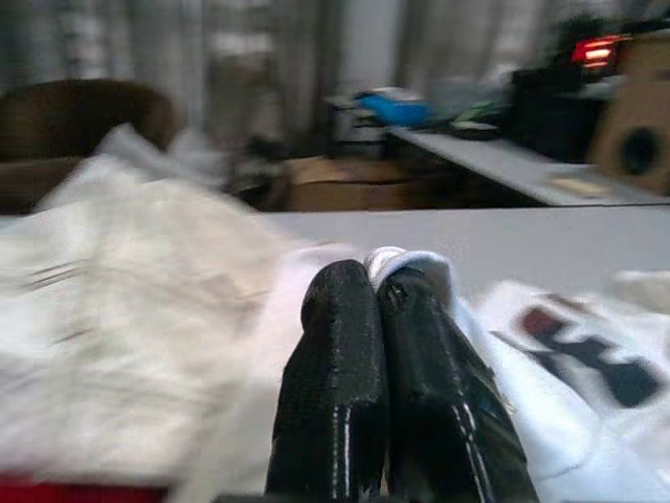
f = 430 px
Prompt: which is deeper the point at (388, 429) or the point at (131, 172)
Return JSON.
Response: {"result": "point at (131, 172)"}

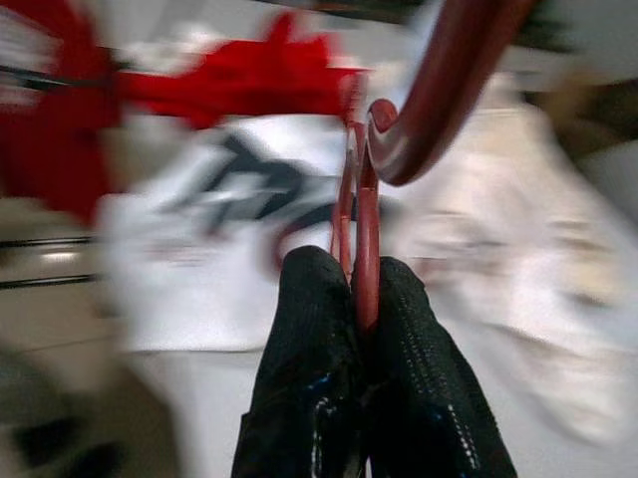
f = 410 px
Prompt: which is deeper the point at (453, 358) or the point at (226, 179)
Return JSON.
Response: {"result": "point at (226, 179)"}

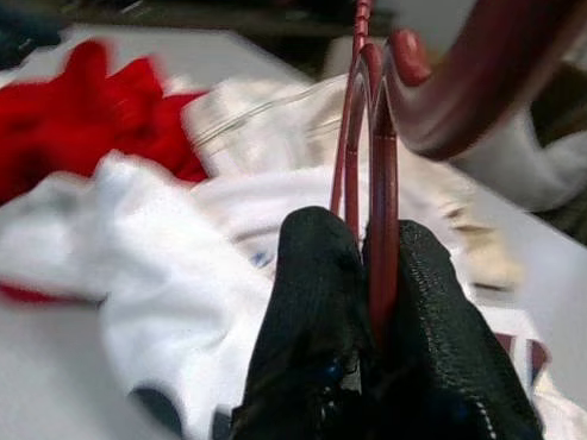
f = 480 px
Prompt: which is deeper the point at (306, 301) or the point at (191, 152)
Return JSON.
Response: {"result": "point at (191, 152)"}

